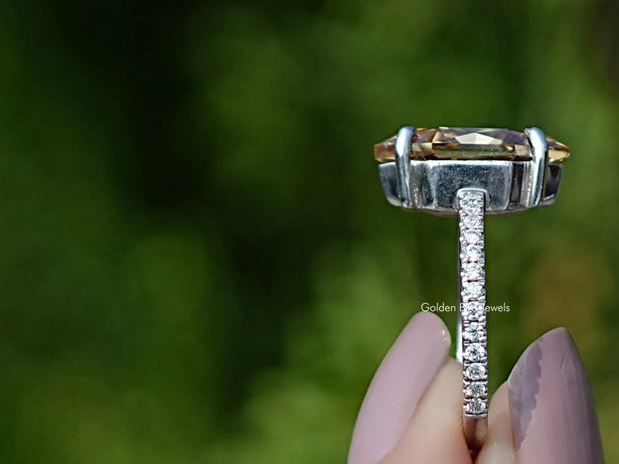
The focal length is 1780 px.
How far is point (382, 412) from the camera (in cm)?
13.7
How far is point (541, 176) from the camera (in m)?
0.135
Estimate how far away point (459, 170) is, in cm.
13.4
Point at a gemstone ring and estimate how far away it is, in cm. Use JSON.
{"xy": [470, 197], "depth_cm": 13.4}
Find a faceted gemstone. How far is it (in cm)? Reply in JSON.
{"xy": [470, 144], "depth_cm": 13.5}
